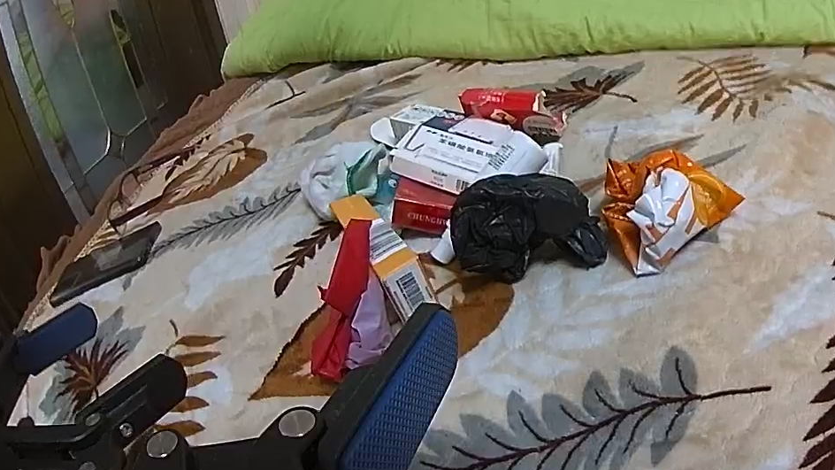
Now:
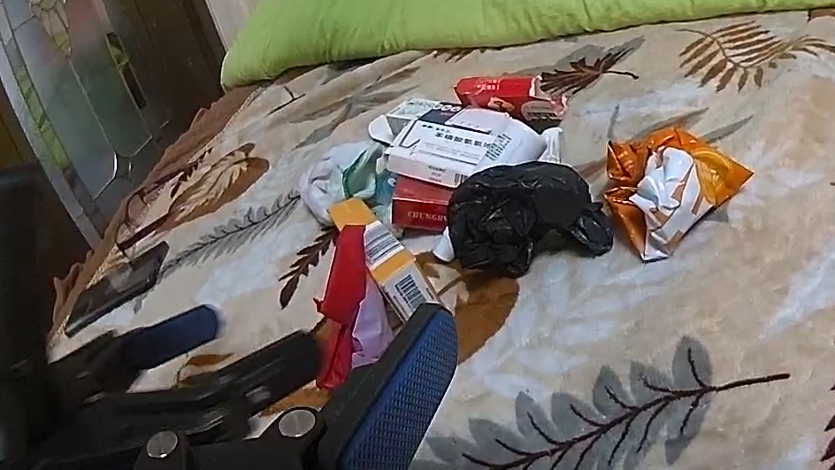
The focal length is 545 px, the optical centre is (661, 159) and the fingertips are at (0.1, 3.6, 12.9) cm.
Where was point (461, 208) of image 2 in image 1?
[464, 212]
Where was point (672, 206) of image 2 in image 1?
[667, 223]
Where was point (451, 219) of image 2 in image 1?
[454, 222]
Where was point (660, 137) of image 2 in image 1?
[659, 158]
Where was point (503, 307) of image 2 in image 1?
[498, 311]
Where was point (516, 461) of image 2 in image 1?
[505, 456]
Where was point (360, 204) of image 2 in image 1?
[363, 201]
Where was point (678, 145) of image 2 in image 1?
[676, 167]
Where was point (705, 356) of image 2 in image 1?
[692, 366]
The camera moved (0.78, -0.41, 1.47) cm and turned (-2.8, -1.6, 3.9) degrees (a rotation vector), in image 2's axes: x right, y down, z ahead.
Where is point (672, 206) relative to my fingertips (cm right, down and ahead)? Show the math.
In image 1: (667, 223)
Lens distortion: small
Corrected for the turn = (667, 223) rotated by (2.8, 1.6, -3.9) degrees = (686, 195)
Parallax in x = 686 - 672 = 14 px
Pixels from centre = 686 - 661 = 25 px
Depth = (focal length * move right - pixels from centre * move ahead) / parallax = (545 * 0.78 - 25 * 1.47) / 14 = (425.1 - 36.75) / 14 = 388.35 / 14 = 27.7 cm
Right of the camera = (x - centre x) * depth / focal length = (672 - 661) * 27.7 / 545 = 0.6 cm
Down from the camera = (y - centre y) * depth / focal length = (206 - 159) * 27.7 / 545 = 2.4 cm
From the fingertips = (right, down, depth) - fingertips = (0.6, 2.4, 27.7) - (0.1, 3.6, 12.9) = (0.5, -1.2, 14.8) cm
Between the fingers? no
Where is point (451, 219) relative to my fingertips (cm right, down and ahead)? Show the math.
In image 1: (454, 222)
Lens distortion: small
Corrected for the turn = (454, 222) rotated by (2.8, 1.6, -3.9) degrees = (476, 208)
Parallax in x = 476 - 451 = 25 px
Pixels from centre = 476 - 661 = -185 px
Depth = (focal length * move right - pixels from centre * move ahead) / parallax = (545 * 0.78 - (-185) * 1.47) / 25 = (425.1 - (-271.95)) / 25 = 697.05 / 25 = 27.9 cm
Right of the camera ≈ -11.4 cm
Down from the camera ≈ 3.3 cm
From the fingertips = (right, down, depth) - fingertips = (-11.4, 3.3, 27.9) - (0.1, 3.6, 12.9) = (-11.5, -0.3, 15.0) cm
Between the fingers? no
